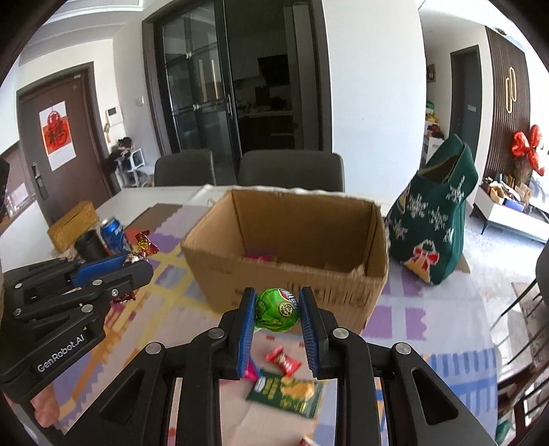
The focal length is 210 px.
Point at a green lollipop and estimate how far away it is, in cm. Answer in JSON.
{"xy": [276, 308], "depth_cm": 9.9}
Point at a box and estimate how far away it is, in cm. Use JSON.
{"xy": [331, 294], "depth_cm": 19.5}
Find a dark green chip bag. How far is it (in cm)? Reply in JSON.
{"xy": [289, 391], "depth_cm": 20.9}
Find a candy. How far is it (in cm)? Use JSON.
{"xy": [144, 248], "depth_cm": 13.7}
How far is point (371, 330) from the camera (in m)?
0.27
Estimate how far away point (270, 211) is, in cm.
33.7
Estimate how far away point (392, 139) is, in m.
1.07
